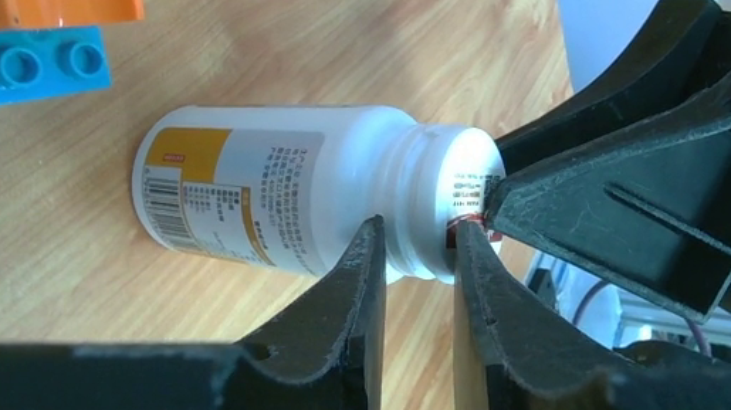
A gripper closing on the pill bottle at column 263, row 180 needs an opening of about 45 millimeters.
